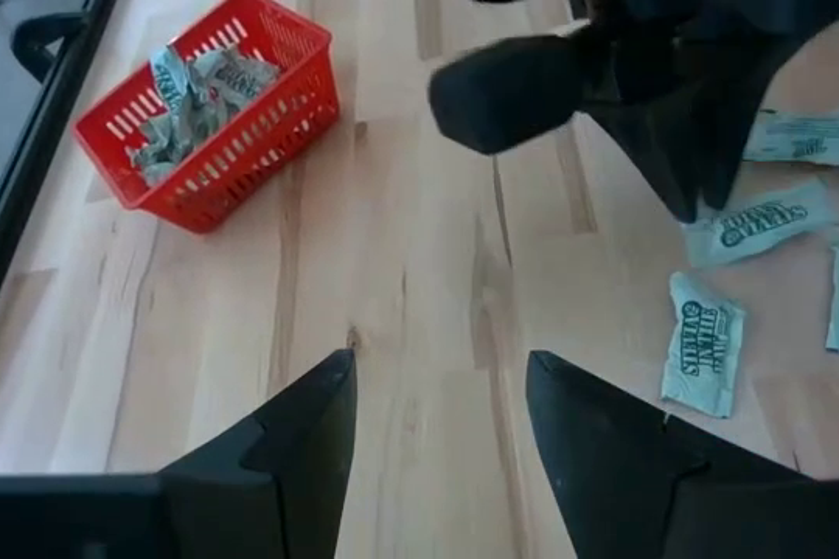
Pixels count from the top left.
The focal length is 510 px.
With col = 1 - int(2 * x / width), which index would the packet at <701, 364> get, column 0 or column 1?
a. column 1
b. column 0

b

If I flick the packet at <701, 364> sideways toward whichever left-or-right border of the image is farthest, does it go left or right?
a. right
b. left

b

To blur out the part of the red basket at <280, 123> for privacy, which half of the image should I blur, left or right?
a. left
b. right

a

